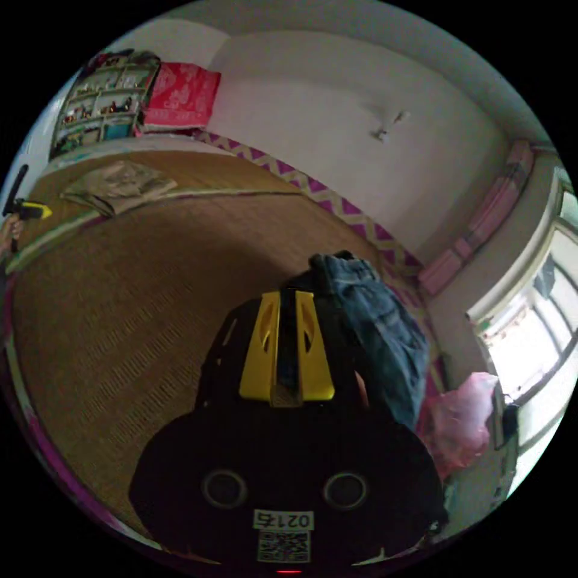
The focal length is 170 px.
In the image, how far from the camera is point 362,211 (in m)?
1.67

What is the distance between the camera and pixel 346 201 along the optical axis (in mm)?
1680

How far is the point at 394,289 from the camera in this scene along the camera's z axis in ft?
3.58
